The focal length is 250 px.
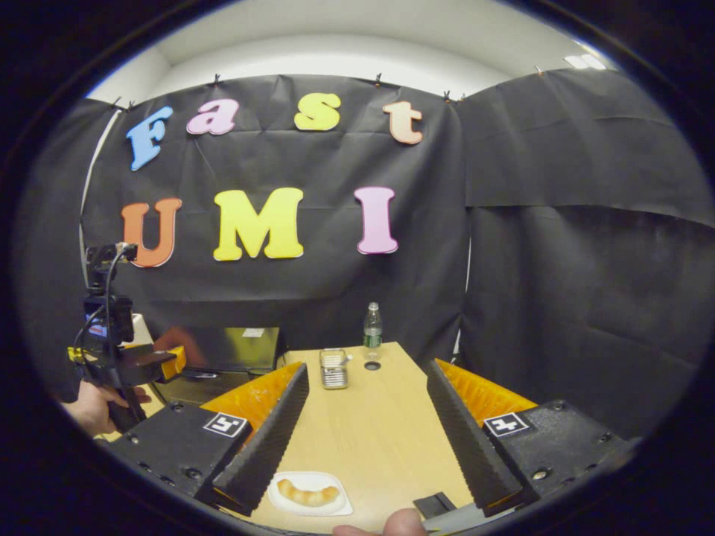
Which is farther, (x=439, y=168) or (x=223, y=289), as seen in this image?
(x=439, y=168)

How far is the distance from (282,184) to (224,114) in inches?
20.25

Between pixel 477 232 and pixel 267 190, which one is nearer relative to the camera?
pixel 267 190

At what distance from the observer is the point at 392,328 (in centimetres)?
100.4

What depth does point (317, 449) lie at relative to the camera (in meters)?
0.350

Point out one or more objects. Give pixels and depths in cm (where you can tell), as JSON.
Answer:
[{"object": "golden pastry", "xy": [307, 496]}, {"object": "white plate", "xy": [335, 508]}, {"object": "oven", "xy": [238, 348], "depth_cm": 47.2}]

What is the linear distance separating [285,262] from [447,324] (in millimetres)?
814

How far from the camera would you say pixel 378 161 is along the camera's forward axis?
95.0cm

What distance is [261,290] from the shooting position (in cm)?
84.5

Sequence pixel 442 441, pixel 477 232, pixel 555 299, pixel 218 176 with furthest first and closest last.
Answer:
pixel 477 232, pixel 218 176, pixel 555 299, pixel 442 441

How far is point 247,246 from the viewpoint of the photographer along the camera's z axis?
82.9 cm

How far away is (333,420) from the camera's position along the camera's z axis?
445 mm

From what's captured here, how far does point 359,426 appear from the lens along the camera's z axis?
42.8 centimetres

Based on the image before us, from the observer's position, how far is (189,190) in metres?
0.719

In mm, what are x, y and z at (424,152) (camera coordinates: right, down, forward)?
(307, -620, 968)

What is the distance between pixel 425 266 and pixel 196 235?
0.969 meters

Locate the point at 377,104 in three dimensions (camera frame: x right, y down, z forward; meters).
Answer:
(0.090, -0.944, 0.937)

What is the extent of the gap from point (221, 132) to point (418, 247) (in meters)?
1.045
